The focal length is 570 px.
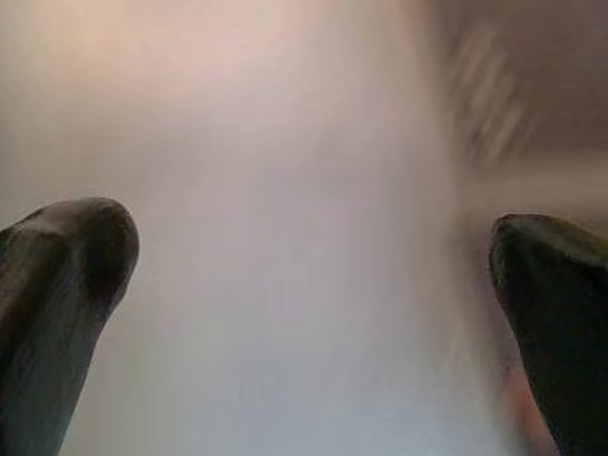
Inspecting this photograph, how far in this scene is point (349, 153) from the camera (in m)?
0.781

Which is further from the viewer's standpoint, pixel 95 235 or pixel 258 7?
pixel 258 7

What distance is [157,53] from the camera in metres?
0.762

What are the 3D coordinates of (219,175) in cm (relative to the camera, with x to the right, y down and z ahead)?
(-11.2, -6.8, 73.2)

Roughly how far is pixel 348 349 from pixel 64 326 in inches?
26.77

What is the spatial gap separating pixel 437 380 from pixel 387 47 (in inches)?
18.85

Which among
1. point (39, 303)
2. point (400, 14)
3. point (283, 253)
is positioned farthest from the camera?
point (400, 14)

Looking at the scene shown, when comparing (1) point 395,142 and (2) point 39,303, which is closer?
(2) point 39,303

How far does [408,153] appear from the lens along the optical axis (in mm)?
808

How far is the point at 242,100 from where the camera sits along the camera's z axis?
30.20 inches

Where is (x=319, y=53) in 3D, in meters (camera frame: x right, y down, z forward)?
(0.021, -0.254, 0.812)

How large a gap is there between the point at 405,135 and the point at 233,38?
0.931 ft

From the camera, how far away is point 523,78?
89.8 centimetres

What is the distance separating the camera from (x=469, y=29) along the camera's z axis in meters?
0.902

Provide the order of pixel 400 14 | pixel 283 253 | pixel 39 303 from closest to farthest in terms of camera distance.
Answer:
pixel 39 303 < pixel 283 253 < pixel 400 14

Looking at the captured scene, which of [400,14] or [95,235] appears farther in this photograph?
[400,14]

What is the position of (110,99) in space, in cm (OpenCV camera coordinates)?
(-26.2, -17.3, 74.1)

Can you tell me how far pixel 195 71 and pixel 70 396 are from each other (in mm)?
735

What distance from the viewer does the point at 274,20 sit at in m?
0.808

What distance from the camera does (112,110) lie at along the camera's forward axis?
29.05 inches

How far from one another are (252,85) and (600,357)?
0.740 m

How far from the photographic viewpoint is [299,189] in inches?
29.29

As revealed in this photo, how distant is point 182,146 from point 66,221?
2.227 ft
